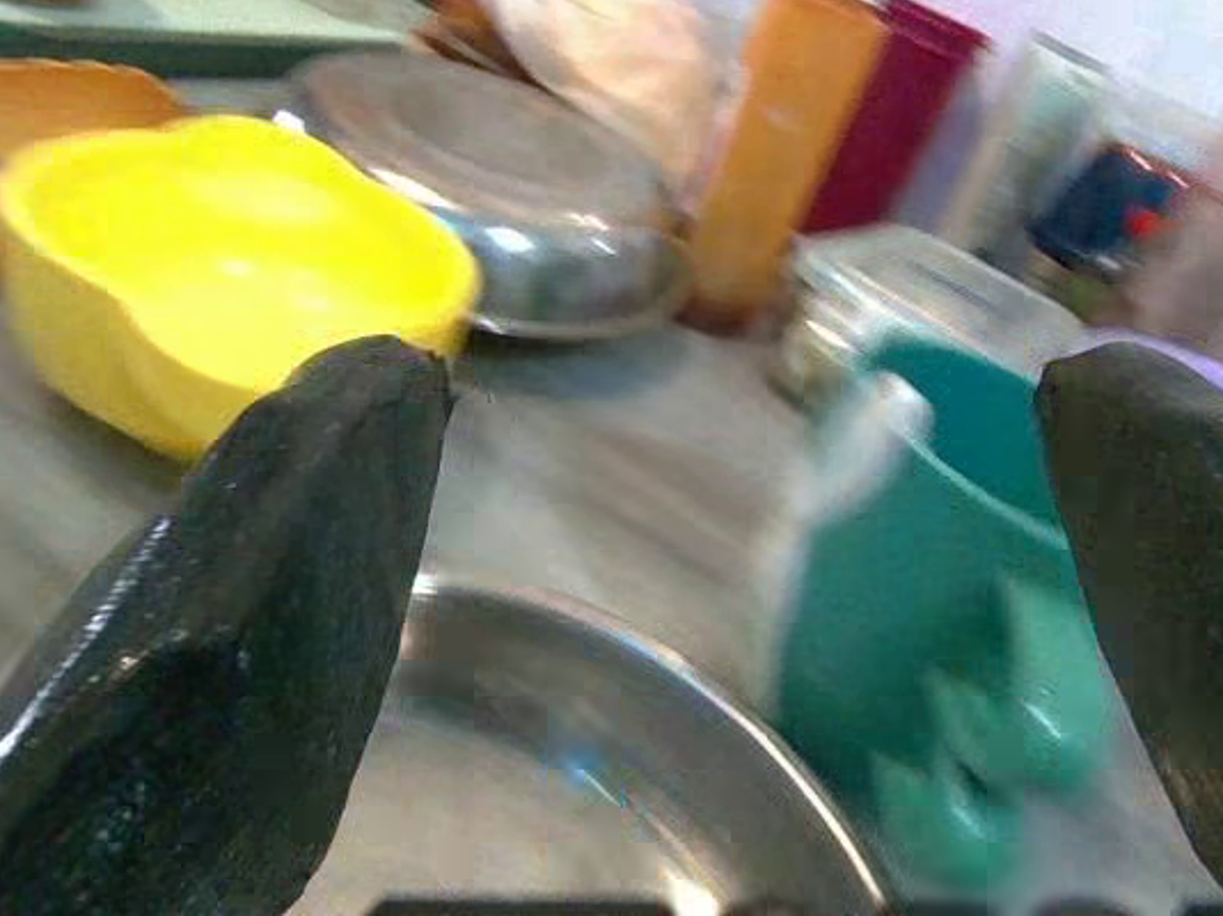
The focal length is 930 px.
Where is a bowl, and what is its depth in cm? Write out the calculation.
Pixel: (285, 275)
Edges: (21, 339), (389, 190)
Apparent size = sqrt((389 - 21)^2 + (339 - 190)^2) = 397 px
Real size: about 10.9 cm
Depth = focal length * real size / apparent size = 930 * 10.9 / 397 = 25.5 cm
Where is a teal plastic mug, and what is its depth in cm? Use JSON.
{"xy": [940, 681], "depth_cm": 18.8}
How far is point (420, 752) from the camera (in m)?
0.179
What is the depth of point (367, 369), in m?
0.082
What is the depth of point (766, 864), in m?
0.182
